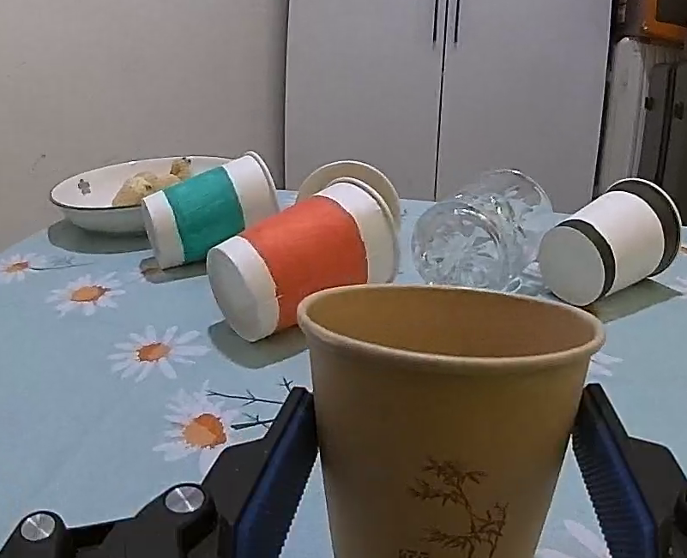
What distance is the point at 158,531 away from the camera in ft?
0.24

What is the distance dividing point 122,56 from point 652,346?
0.99 m

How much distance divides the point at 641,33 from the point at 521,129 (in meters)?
0.48

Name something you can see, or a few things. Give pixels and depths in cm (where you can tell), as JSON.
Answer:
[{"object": "cup", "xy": [453, 463], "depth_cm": 9.0}, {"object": "bowl", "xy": [105, 201]}]

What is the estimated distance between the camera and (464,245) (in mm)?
310

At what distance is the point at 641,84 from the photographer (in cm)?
117.0

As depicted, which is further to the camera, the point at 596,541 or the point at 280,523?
the point at 596,541

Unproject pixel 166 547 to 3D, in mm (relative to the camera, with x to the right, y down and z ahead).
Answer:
(-28, 40, 69)

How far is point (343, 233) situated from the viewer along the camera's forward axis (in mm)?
278

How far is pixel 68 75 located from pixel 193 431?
796mm

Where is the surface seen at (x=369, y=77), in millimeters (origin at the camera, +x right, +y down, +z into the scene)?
(64, -620, 1546)

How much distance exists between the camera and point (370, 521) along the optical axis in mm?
101

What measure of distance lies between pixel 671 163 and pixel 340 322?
1.18 metres

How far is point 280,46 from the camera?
1607 millimetres

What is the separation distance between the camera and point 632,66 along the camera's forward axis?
1.21 m

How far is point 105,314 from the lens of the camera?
31.1cm

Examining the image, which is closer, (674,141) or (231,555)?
(231,555)

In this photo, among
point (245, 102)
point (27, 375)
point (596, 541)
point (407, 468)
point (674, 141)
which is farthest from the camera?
point (245, 102)
